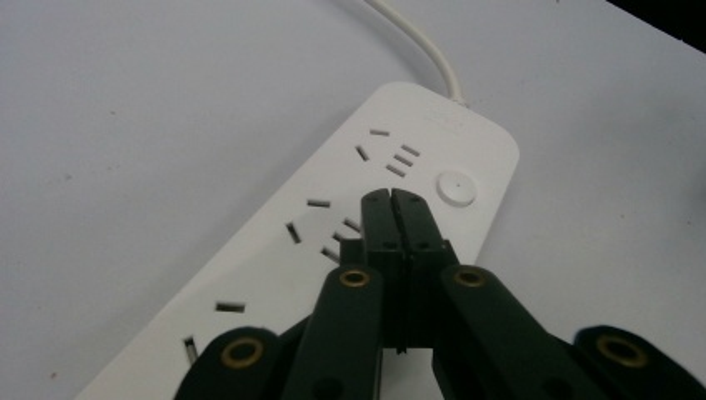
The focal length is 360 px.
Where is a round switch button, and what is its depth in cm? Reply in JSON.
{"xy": [457, 185], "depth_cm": 12.9}
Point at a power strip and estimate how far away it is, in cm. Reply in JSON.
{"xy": [433, 139], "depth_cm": 14.3}
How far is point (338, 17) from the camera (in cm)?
24.0
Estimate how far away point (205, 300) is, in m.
0.10
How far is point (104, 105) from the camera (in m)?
0.17
